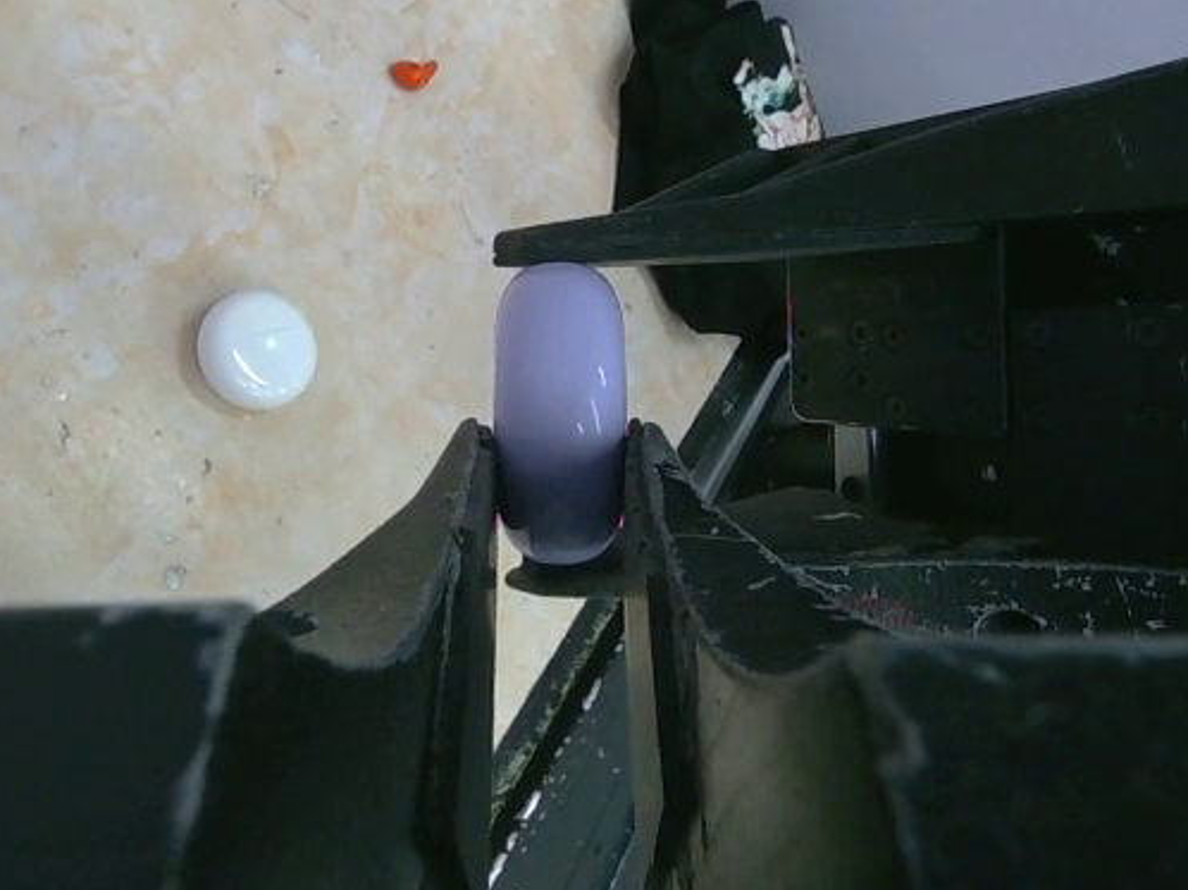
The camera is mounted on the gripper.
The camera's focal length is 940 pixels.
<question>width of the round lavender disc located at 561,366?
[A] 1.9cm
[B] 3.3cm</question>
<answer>A</answer>
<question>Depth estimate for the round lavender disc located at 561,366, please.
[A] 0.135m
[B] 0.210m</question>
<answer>A</answer>
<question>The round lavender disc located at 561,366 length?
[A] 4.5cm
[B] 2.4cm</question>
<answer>A</answer>
